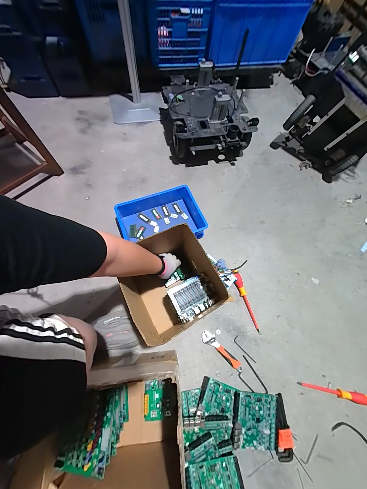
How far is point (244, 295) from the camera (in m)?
0.732
